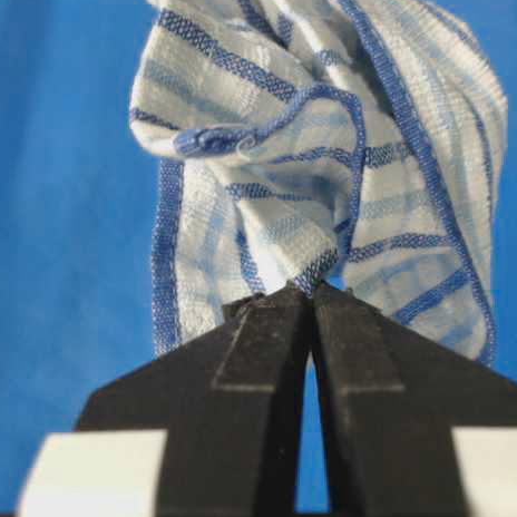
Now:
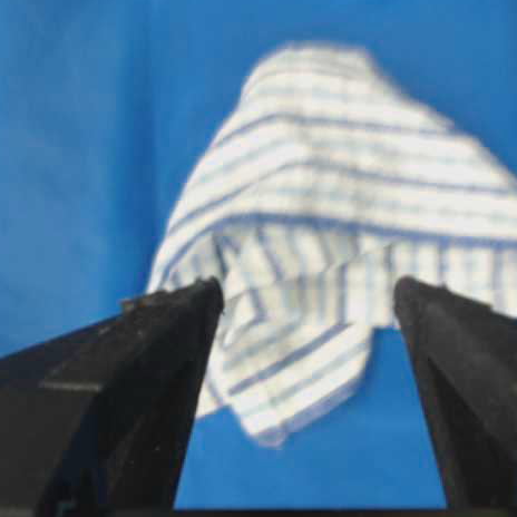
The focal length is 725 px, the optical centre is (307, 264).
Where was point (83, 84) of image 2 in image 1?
[122, 249]
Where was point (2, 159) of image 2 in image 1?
[59, 302]
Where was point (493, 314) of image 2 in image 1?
on the gripper
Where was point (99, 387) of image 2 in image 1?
on the gripper
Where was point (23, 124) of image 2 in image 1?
[76, 277]
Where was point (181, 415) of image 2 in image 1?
on the gripper
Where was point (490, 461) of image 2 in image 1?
on the gripper
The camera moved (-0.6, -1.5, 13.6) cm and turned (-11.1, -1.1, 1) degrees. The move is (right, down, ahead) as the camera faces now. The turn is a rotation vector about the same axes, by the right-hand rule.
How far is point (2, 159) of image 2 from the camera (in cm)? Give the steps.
Match in image 1: (59, 302)
Lens distortion: small
With the camera's turn undone = (59, 302) rotated by (11.1, 1.1, -1) degrees = (72, 165)
Parallax in x = 72 - 2 = 70 px
Pixels from centre = 72 - 307 = -235 px
Depth = (focal length * move right - pixels from centre * move ahead) / parallax = (725 * (-0.6) - (-235) * 13.6) / 70 = (-435 - (-3196)) / 70 = 2761 / 70 = 39.4 cm
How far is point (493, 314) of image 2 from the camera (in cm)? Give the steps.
Match in image 1: it moves with the camera, so can't triangulate
Depth by eye ≈ 12.4 cm
